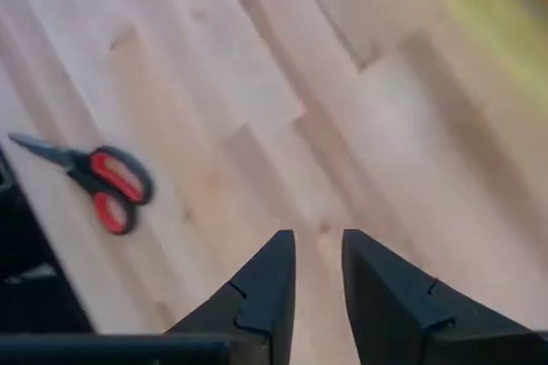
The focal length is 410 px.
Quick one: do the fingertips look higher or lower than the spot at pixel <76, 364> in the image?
higher
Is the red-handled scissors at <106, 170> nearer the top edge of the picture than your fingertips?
yep
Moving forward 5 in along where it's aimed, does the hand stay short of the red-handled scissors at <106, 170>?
yep
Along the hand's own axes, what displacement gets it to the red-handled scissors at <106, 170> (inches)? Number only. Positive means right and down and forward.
[-6.7, 2.5, 9.6]
